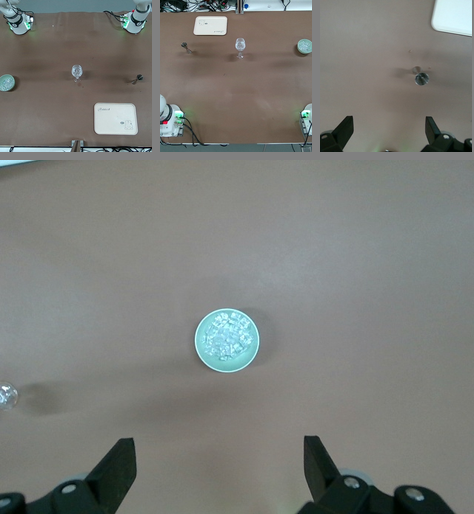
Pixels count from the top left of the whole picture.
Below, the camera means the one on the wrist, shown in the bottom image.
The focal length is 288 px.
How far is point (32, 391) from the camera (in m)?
0.68
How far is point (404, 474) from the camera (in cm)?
66.9
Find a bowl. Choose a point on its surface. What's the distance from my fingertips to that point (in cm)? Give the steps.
Where the fingertips would meet: at (219, 441), depth ~ 16.4 cm
Bowl: at (204, 354), depth ~ 61.7 cm
Forward = object depth - fingertip depth = 61.7 - 16.4 = 45.3 cm
Right of the fingertips ~ -6.2 cm
Down from the fingertips ~ -2.5 cm
Total distance = sqrt(forward**2 + right**2 + down**2) = sqrt(45.3**2 + (-6.2)**2 + (-2.5)**2) = 45.8 cm
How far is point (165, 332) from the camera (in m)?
0.65
